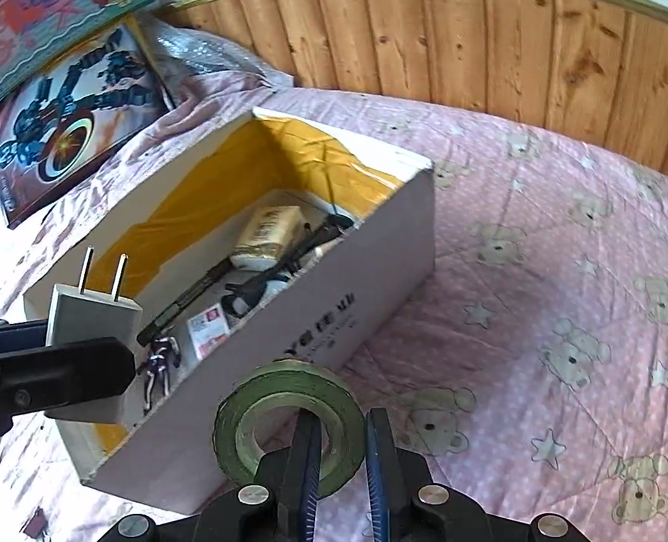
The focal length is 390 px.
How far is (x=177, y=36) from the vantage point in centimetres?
67.7

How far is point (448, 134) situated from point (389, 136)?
0.264 ft

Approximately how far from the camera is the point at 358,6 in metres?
0.509

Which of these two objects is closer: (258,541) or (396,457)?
(258,541)

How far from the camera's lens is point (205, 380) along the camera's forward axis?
0.636 ft

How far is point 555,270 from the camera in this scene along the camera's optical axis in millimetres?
327

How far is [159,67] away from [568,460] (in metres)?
0.899

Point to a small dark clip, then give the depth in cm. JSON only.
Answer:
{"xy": [37, 523], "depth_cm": 24.5}

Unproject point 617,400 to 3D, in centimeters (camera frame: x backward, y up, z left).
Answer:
(-23.7, -9.4, -22.4)

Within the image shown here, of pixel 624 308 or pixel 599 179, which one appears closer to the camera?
pixel 624 308

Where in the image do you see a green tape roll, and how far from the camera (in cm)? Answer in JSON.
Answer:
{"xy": [279, 398], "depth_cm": 11.0}

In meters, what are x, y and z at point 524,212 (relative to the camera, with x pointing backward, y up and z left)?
(-0.381, 0.067, -0.201)

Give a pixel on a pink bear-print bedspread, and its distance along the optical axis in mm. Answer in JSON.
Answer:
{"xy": [628, 332], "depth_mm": 270}

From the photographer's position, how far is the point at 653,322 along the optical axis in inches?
10.58

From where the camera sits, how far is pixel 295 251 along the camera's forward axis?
0.367 metres

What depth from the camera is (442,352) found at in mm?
300

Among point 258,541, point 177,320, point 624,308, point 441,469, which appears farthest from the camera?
point 177,320

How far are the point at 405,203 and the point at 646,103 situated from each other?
1.300 ft

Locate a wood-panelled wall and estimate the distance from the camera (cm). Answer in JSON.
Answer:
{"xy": [564, 51], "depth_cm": 38.1}

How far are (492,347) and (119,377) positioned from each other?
27.1 centimetres

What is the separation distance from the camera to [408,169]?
28.8cm
